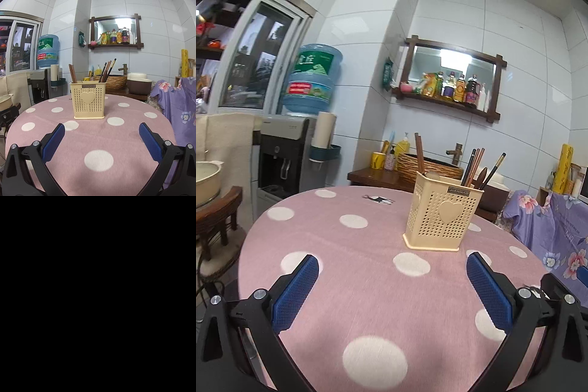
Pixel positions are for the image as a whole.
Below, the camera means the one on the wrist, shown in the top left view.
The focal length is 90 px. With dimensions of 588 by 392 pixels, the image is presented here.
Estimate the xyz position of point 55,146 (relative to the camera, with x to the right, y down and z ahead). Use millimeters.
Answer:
(-45, 50, 79)

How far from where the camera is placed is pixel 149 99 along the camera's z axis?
732 mm

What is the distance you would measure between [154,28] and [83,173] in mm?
1543

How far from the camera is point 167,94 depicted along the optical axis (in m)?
0.62

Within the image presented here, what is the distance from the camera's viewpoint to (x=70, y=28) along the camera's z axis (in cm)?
85.2

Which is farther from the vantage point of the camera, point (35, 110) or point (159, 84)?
point (159, 84)

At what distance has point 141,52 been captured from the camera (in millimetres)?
1026

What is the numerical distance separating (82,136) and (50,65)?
3.078ft

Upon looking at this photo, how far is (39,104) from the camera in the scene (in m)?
0.55

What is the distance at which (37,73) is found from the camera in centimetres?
82.3

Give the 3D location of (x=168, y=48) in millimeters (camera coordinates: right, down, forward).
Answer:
(954, -684, 847)

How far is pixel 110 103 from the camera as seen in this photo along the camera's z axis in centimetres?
57.8

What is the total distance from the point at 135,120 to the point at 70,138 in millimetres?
268

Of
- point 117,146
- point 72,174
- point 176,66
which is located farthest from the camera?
point 176,66

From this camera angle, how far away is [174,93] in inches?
23.88

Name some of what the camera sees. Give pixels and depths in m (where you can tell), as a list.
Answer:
- wooden spoon [104, 75]
- rice cooker [138, 84]: 0.711 m
- cream perforated utensil holder [89, 100]: 0.368 m
- purple floral cloth [195, 108]
- woven basin [112, 81]: 0.856 m
- pink polka-dot round table [116, 135]: 0.282 m

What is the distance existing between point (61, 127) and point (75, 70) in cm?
104.3
